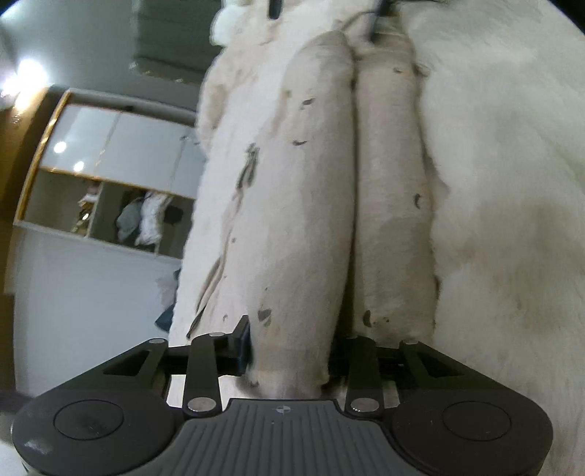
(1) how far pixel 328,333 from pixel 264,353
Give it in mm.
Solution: roughly 26mm
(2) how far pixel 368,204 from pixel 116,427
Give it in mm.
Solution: roughly 122mm
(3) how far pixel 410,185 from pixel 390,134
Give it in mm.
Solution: roughly 29mm
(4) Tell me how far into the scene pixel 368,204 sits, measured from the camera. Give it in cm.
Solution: roughly 11.7cm
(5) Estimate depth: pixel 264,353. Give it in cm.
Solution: roughly 10.1cm
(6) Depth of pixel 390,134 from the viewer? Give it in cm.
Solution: roughly 12.0cm
